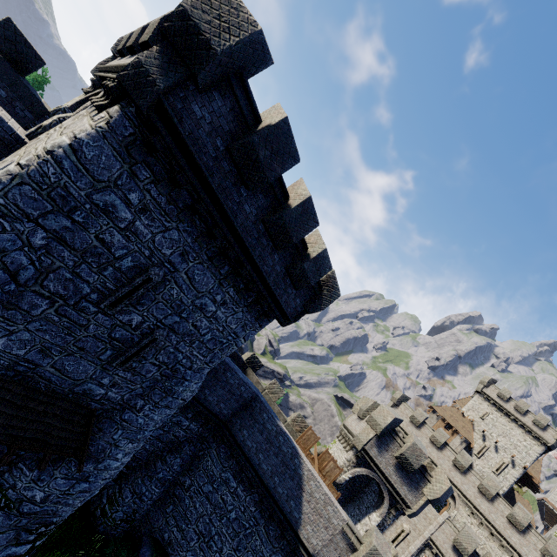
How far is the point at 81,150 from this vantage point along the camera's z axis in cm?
639

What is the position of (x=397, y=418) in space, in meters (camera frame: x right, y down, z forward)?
(8.67, 10.20, 20.33)

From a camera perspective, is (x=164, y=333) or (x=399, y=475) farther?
(x=399, y=475)

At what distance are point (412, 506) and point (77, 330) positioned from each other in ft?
76.7

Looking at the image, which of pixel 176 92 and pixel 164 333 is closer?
pixel 176 92

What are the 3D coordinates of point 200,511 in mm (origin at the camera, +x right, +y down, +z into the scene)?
(-4536, 13558, 16219)

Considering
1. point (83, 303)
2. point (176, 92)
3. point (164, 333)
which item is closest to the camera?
point (176, 92)

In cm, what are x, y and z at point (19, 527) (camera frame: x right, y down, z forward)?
(-951, 916, 1023)

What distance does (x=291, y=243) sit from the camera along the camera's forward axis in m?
9.99

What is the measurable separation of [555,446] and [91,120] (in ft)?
202

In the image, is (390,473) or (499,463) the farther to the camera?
(499,463)

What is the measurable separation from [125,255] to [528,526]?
145ft

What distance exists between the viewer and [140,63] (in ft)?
19.8

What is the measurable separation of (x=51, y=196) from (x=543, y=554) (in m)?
46.2

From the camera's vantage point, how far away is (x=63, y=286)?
7.67 meters

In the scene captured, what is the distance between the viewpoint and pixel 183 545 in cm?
1580

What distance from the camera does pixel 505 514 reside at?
29094 mm

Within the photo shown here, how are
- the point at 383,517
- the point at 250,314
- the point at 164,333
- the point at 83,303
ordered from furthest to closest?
1. the point at 383,517
2. the point at 250,314
3. the point at 164,333
4. the point at 83,303

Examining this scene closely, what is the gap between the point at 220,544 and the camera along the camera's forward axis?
15.8 m

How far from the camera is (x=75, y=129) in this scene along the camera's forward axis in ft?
21.5

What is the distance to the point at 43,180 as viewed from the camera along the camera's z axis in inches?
248

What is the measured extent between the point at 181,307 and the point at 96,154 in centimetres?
539

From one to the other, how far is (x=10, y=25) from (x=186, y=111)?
8.45 metres
